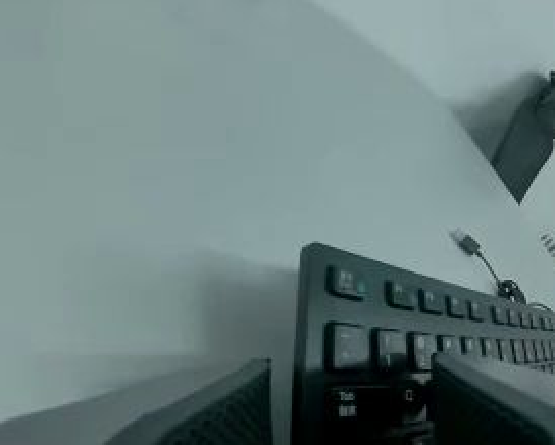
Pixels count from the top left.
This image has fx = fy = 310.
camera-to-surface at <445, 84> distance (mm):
786
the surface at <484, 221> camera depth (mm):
351
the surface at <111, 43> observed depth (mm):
171
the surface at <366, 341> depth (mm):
102
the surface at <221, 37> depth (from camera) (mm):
254
